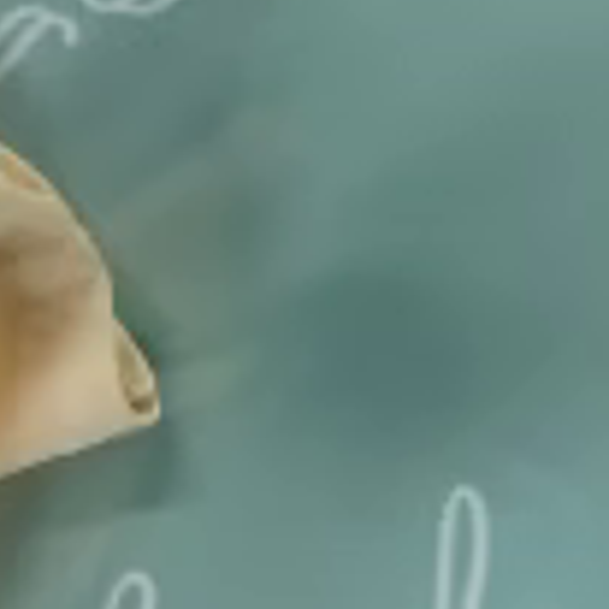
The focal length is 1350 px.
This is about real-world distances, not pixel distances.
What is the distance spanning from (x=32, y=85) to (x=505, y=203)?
85 mm

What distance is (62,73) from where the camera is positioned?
0.235 m

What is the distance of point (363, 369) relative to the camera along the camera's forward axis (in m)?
0.221

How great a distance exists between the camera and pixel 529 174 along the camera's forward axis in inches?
8.07

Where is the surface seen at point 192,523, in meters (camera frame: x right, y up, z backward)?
(-0.020, -0.039, -0.239)

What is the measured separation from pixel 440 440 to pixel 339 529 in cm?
2.5

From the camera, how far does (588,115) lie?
0.200 metres

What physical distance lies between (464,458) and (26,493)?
0.287 feet

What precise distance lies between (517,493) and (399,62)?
68mm

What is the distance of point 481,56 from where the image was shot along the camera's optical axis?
0.673 ft

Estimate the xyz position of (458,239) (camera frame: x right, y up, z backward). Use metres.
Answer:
(0.023, 0.010, -0.211)

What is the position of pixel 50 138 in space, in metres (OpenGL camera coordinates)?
(-0.044, 0.028, -0.238)

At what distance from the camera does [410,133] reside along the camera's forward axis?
8.31 inches

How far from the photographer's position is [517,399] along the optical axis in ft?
0.692

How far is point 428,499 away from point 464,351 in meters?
0.025

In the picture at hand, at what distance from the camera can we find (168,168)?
0.753 feet

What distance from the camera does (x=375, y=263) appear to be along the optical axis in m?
0.217
